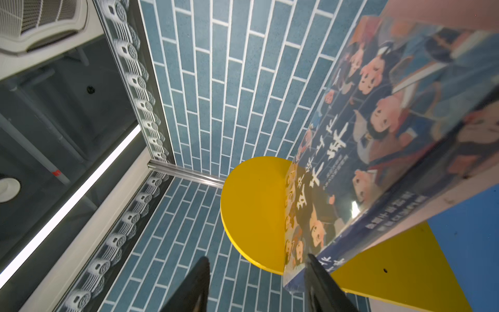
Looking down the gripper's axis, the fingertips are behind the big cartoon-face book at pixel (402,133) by 3.0cm.
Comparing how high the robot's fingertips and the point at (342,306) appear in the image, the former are higher.
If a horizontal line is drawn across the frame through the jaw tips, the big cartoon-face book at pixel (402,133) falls above it.
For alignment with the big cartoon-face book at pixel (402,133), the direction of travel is right.
